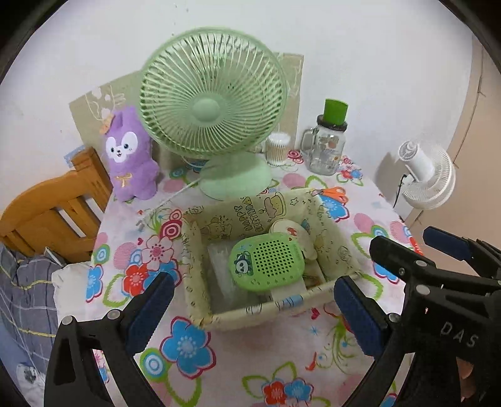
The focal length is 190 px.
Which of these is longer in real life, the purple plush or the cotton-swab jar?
purple plush
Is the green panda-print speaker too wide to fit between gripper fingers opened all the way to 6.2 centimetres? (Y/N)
Y
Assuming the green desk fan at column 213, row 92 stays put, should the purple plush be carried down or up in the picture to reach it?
up
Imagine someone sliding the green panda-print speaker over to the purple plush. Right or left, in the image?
left
